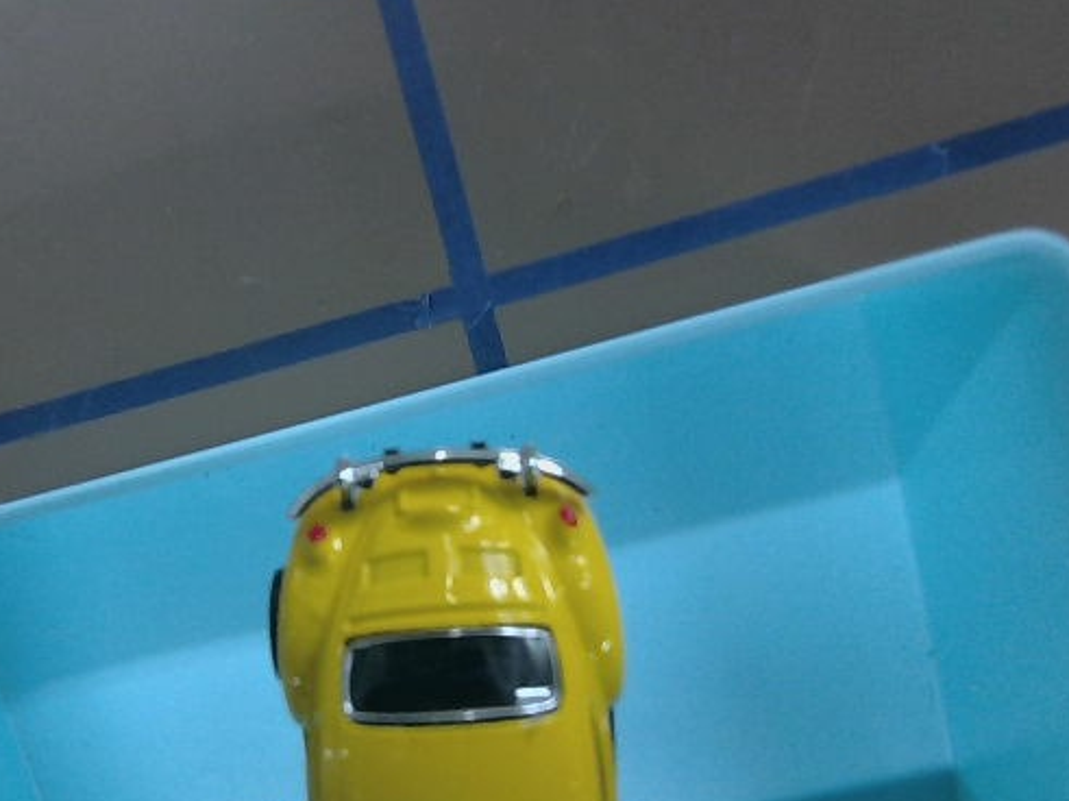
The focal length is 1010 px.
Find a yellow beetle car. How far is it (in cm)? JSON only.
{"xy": [449, 649], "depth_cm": 12.8}
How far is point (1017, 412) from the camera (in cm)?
24.8
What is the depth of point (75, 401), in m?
0.32
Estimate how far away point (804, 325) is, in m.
0.29
